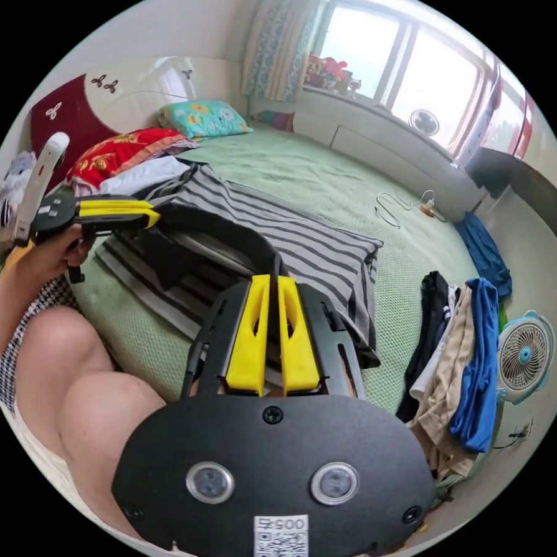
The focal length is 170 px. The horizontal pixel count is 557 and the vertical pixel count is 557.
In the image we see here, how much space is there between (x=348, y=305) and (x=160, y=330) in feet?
0.903

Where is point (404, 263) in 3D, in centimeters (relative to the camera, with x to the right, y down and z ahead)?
(31.7, -3.8, 37.0)

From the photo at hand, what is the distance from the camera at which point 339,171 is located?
2.346 ft

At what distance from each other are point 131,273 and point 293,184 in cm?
47.5

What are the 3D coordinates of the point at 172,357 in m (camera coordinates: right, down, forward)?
(-0.137, 0.101, 0.186)

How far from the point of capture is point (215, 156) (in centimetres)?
54.9

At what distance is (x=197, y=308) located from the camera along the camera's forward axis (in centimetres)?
22.7

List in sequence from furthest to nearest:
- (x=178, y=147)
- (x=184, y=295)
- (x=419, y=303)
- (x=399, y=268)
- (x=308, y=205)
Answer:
(x=178, y=147) > (x=308, y=205) > (x=399, y=268) > (x=419, y=303) > (x=184, y=295)

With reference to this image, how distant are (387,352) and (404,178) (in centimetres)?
129.6

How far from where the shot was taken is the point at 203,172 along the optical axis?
0.353m

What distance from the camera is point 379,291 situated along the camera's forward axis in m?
0.301

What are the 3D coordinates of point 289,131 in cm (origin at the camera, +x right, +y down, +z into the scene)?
(8.1, -112.8, 104.8)

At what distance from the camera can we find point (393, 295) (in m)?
0.298

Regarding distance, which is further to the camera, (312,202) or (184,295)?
(312,202)

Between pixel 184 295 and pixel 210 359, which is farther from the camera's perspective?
pixel 184 295

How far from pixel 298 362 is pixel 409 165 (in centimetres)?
144.3

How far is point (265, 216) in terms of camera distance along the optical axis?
0.355 m

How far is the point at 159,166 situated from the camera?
40.4 cm

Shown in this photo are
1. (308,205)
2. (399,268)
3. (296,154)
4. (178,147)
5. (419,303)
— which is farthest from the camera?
(296,154)

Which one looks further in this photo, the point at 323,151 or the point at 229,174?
the point at 323,151

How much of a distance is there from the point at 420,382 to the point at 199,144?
1.086 m

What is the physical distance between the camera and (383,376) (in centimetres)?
21.0

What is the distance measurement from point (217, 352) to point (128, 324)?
24.4 cm
